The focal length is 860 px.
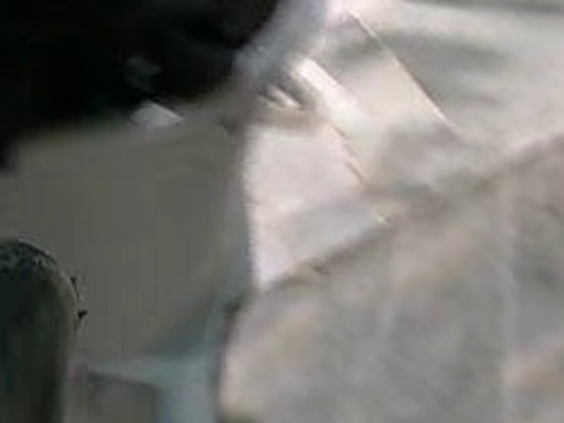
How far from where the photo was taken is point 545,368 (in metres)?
1.029

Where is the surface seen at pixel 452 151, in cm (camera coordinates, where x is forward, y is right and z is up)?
(122.2, 24.1, 8.2)

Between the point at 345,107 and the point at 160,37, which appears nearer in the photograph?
the point at 160,37

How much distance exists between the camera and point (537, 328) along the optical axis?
41.84 inches

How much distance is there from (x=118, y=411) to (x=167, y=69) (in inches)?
23.88

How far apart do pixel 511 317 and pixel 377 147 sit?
30.6 cm

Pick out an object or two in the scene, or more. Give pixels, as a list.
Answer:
- basket (124,196)

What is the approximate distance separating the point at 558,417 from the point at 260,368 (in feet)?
1.166

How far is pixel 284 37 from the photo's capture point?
0.464m

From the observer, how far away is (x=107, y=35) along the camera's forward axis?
375mm

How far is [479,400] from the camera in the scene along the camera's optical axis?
992 mm

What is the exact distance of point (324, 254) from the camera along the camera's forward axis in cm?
109.1

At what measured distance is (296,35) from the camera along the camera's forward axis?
470mm

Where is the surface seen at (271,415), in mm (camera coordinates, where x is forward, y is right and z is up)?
(949, -12, -230)

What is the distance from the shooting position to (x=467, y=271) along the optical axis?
1.102 m

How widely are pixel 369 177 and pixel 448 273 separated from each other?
6.92 inches
